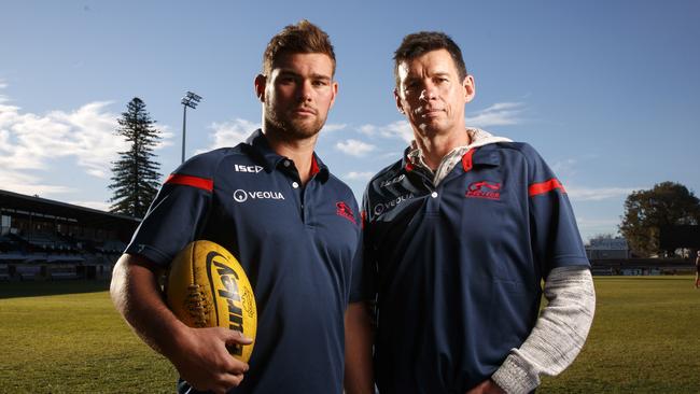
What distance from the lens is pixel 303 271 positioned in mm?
2730

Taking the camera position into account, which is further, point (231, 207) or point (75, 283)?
point (75, 283)

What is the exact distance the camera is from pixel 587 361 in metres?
8.48

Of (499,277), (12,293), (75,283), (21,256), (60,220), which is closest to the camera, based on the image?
(499,277)

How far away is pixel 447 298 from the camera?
271 centimetres

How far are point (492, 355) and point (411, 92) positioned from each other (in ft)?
4.13

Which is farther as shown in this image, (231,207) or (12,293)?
(12,293)

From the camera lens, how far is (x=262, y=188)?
2805 millimetres

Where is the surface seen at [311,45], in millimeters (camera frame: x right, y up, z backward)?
(-180, 713, -2947)

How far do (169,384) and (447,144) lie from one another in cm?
523

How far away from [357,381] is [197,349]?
3.26ft

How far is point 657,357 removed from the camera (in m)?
8.77

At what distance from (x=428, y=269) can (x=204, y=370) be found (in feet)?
3.42

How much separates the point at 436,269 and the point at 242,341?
0.89m

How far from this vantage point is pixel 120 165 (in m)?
72.7

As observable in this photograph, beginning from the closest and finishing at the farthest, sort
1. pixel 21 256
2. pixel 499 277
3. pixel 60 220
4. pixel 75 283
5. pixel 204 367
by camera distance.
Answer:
pixel 204 367 < pixel 499 277 < pixel 75 283 < pixel 21 256 < pixel 60 220

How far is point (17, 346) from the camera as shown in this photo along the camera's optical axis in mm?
10391

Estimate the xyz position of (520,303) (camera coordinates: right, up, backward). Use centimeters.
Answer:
(74, -46, -271)

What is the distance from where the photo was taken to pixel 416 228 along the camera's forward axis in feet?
9.21

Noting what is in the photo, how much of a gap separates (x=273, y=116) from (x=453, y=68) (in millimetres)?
897

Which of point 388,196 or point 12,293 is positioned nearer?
point 388,196

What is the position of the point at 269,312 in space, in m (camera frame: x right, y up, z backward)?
(-0.35, -0.50, -2.70)

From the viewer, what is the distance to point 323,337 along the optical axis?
2.75m
